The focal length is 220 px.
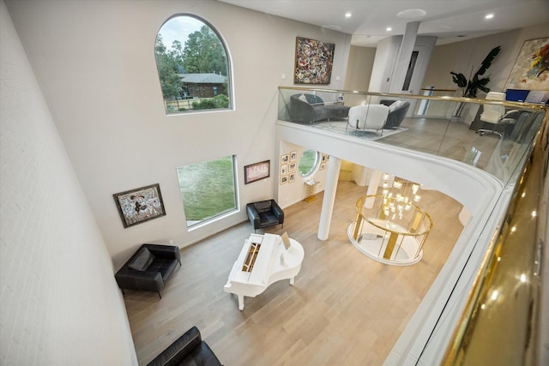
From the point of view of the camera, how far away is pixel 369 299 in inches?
192

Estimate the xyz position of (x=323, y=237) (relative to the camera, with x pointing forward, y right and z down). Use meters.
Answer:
(6.57, 1.47, 1.64)

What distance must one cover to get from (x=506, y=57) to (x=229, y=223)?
9.60 m

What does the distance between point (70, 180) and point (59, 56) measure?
1.90 meters

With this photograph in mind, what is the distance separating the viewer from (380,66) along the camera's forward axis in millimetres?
7977

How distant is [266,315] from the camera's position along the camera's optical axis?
4.47 meters

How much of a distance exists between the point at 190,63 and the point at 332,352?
6.37 m

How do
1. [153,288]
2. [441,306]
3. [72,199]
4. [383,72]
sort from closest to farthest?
[441,306] < [72,199] < [153,288] < [383,72]

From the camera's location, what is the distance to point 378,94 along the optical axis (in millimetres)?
4488

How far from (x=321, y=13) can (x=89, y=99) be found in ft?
16.6

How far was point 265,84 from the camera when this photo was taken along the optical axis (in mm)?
5945

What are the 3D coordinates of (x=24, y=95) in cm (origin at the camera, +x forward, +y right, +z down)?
(229, -260, -91)

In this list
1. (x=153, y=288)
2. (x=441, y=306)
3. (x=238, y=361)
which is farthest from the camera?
(x=153, y=288)

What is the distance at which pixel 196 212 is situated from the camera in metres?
7.82

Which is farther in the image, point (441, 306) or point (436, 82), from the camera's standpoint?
point (436, 82)

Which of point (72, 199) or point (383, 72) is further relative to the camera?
point (383, 72)

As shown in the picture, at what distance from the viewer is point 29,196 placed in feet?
5.03

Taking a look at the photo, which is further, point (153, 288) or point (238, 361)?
point (153, 288)

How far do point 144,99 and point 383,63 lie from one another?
778 centimetres

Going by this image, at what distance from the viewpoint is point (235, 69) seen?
17.3 feet

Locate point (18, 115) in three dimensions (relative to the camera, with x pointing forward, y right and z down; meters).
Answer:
(1.92, -2.23, -0.59)

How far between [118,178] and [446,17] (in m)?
8.01

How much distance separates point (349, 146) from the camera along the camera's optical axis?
509cm
